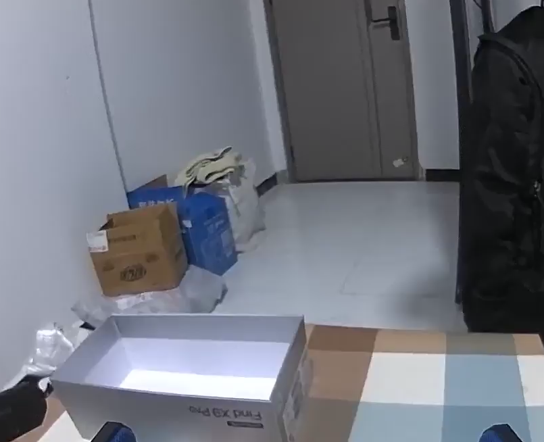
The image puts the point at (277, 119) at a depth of 2.6 metres.
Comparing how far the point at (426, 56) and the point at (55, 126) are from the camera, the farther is the point at (426, 56).
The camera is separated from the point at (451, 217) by 1.8 metres.
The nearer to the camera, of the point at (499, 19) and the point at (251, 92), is the point at (499, 19).
